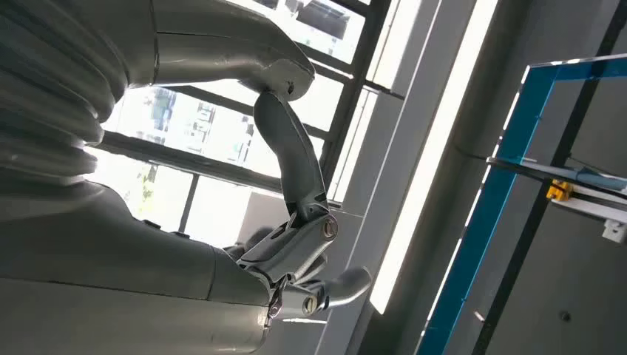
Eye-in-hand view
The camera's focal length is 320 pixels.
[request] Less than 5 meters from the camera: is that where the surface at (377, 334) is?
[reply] Yes
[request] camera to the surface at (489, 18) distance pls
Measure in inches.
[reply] 52.7 inches
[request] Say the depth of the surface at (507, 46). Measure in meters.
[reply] 1.883 meters
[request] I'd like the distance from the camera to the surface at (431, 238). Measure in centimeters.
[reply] 211.8 centimeters
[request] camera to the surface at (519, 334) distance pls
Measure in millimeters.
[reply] 1601 millimeters
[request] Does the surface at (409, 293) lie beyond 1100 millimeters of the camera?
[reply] Yes
